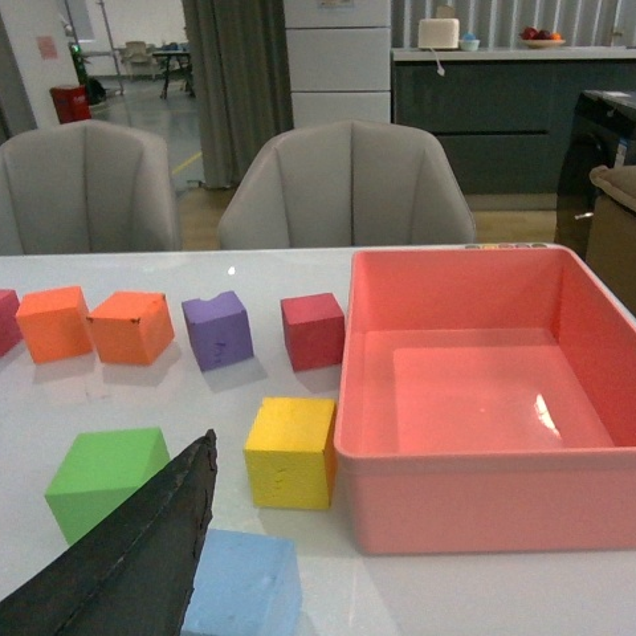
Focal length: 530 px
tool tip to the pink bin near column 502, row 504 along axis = 0.162 m
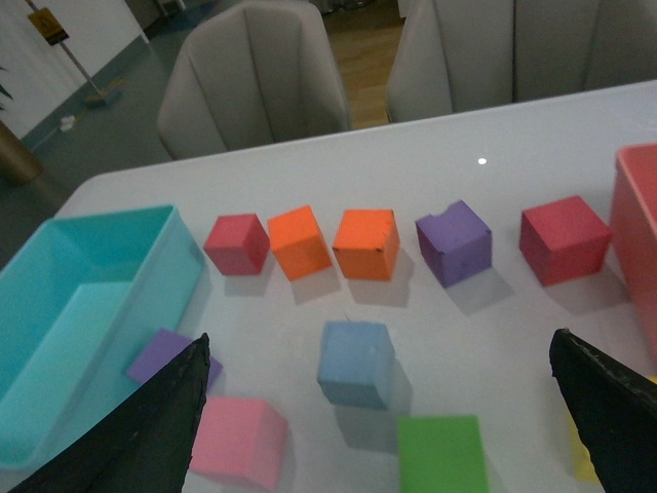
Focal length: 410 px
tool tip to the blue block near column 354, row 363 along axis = 0.189 m
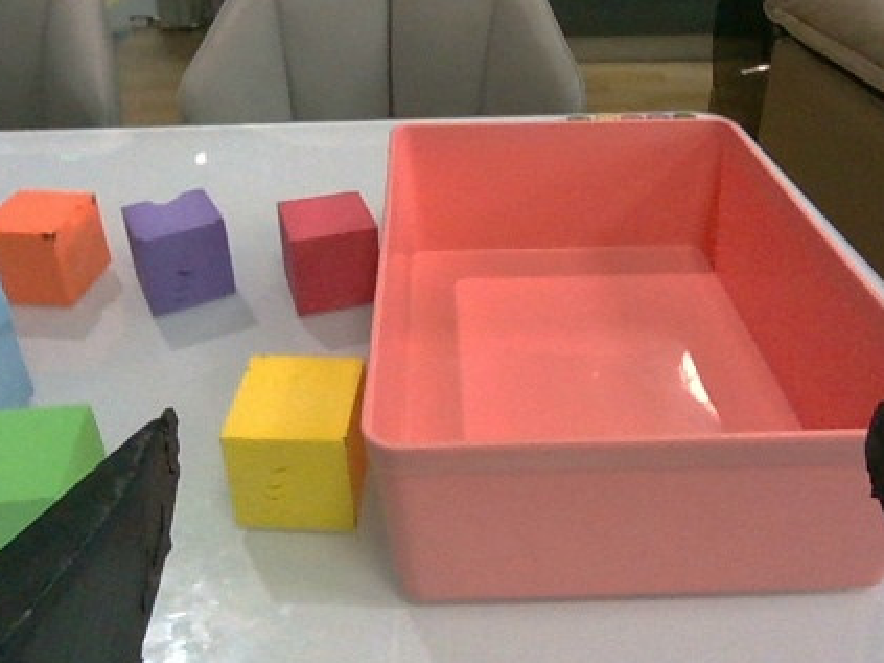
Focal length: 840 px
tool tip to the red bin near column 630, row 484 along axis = 0.161 m
